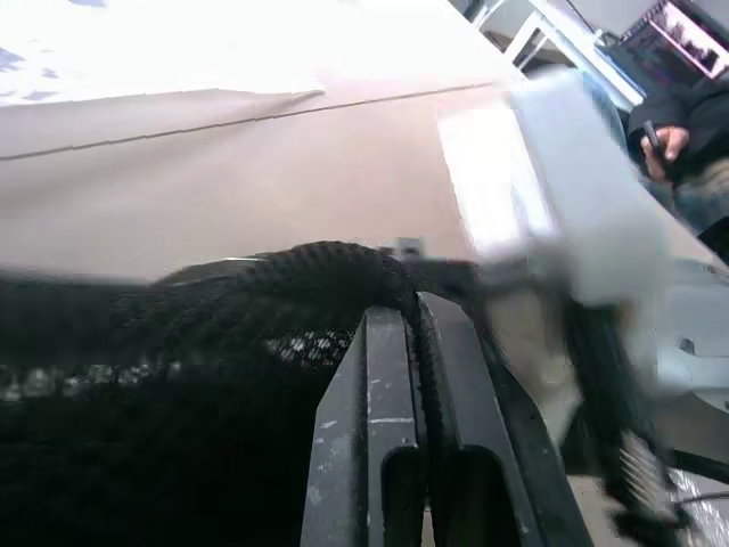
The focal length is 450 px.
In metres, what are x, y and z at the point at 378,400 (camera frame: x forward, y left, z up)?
(0.057, -0.002, -0.016)

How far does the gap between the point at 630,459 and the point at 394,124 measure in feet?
0.921

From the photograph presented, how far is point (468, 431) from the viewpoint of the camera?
5.3cm

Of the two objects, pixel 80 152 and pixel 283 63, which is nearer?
pixel 80 152

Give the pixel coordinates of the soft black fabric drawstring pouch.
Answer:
(171, 377)

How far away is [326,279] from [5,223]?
130mm

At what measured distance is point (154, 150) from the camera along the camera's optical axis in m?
0.196

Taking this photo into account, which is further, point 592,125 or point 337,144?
point 337,144

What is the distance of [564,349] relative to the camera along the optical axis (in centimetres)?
7.9

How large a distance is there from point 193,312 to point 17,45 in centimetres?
17.6

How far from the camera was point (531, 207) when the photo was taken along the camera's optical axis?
3.03 inches

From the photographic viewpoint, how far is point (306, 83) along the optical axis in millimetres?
279

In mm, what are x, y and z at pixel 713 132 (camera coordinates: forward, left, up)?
(847, -658, 268)

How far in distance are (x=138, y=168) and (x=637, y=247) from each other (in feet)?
0.612

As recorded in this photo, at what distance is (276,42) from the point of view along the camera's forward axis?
0.286 meters

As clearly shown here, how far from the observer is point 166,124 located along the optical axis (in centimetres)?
20.6

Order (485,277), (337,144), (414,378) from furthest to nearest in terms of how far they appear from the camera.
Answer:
(337,144)
(485,277)
(414,378)

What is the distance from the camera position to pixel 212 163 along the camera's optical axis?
0.692ft
